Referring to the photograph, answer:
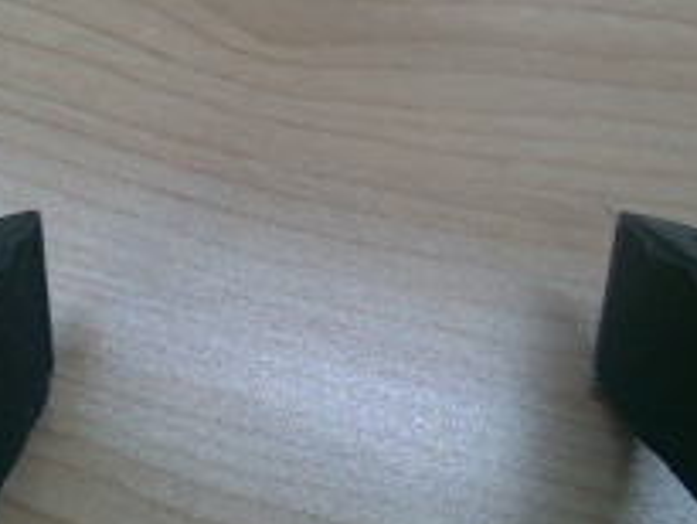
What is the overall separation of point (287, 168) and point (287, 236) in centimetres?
1.2

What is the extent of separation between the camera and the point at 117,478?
0.313 feet

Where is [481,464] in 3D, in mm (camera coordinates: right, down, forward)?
(17, 26, 102)

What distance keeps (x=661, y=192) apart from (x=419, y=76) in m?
0.043

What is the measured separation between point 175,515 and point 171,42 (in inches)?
3.12

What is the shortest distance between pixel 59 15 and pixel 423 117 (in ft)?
0.225

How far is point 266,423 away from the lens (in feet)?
0.331

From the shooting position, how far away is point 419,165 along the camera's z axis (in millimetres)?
121

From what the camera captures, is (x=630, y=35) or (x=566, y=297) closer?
(x=566, y=297)

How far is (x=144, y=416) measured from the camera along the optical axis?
0.099m

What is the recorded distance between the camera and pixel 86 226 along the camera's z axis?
11.0 centimetres

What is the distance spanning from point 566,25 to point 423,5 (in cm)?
2.6

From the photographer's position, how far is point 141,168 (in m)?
0.116

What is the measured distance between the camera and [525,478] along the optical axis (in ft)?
0.334

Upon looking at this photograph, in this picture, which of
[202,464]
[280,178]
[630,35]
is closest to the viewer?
[202,464]

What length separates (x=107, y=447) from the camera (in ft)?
0.318

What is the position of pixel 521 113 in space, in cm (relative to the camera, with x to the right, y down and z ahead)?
(2.9, -2.5, 12.8)

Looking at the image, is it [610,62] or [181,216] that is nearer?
[181,216]

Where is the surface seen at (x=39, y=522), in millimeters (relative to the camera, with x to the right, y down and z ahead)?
(-39, 33, 92)

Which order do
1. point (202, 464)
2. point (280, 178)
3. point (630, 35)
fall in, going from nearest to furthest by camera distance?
point (202, 464), point (280, 178), point (630, 35)

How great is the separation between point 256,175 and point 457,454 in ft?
0.168

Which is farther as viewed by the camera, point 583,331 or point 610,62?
point 610,62

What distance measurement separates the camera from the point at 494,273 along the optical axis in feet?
0.375
